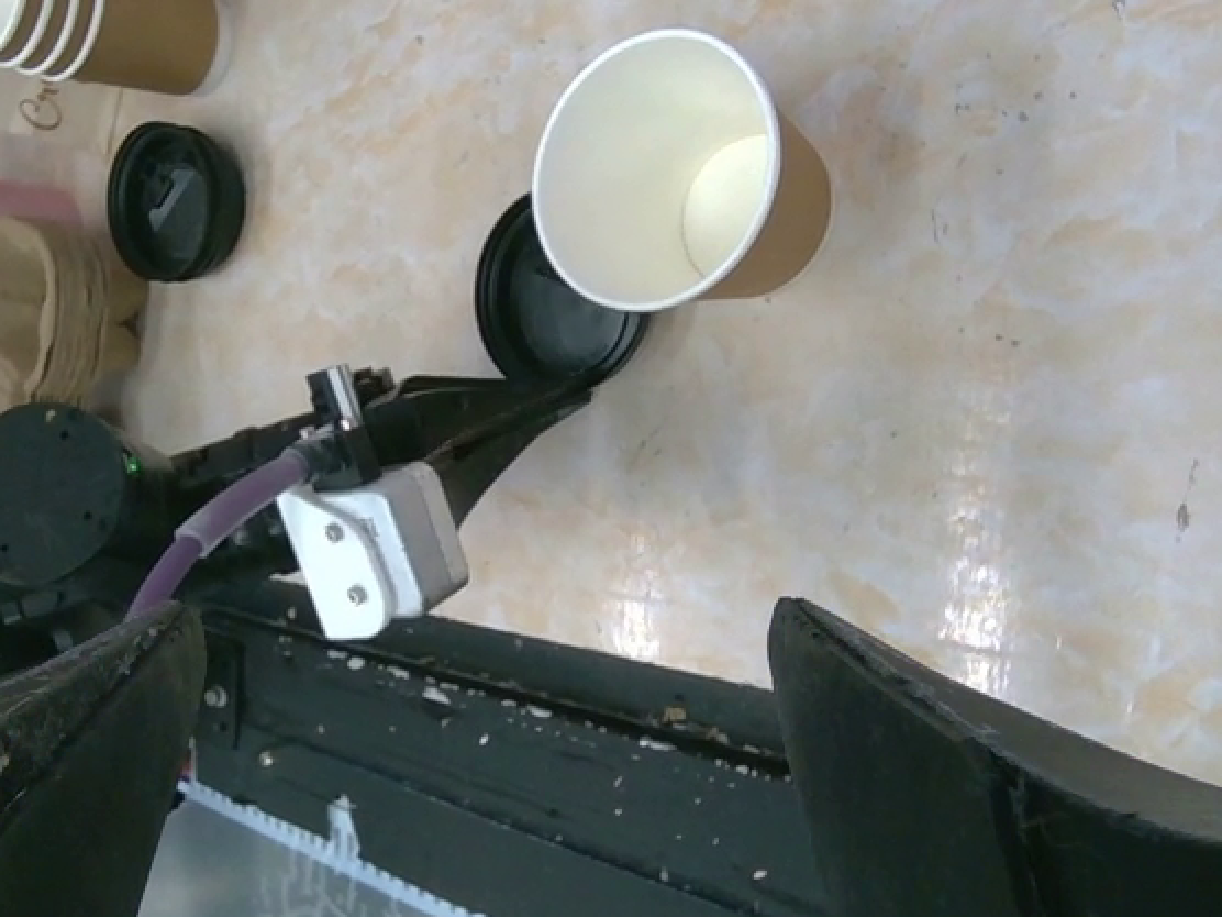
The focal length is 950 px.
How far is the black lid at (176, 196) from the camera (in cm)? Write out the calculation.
Actual span ≈ 8.9 cm
Edge pixels: (176, 126), (176, 280)
Span in pixels = 280 − 126 = 154 px
Depth = focal length × actual span / span in pixels = 950 × 8.9 / 154 = 54.9 cm
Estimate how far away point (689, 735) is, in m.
0.421
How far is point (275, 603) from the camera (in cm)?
58.0
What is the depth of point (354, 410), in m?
0.316
